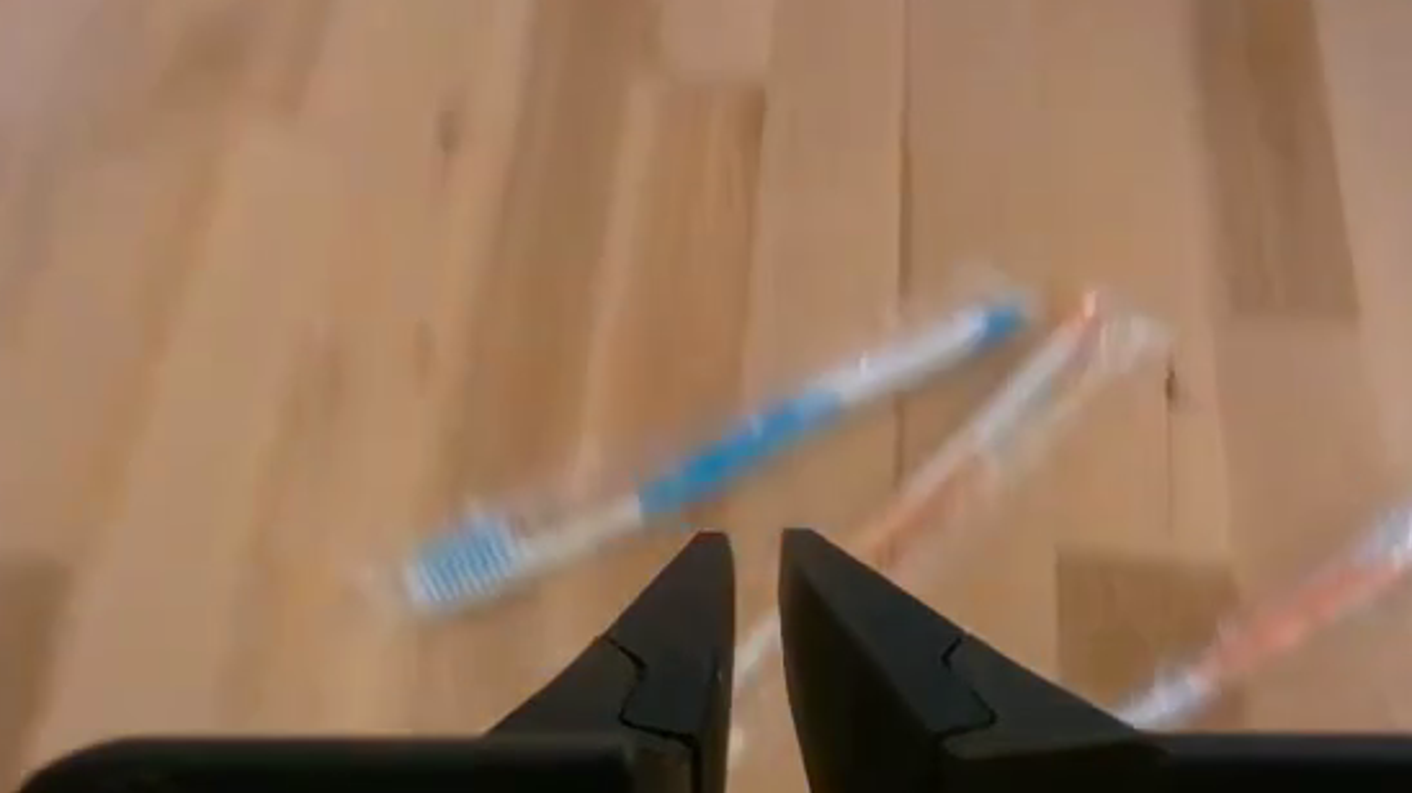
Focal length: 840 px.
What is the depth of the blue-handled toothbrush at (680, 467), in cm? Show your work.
Real size ≈ 19.3 cm
Opposite edges: (409, 592), (1027, 308)
Apparent size = √((1027 − 409)² + (592 − 308)²) = 680 px
Distance = focal length × real size ÷ apparent size = 840 × 19.3 ÷ 680 = 23.8 cm
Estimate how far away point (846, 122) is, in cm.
26.7
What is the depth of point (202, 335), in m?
0.25
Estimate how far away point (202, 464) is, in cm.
24.1
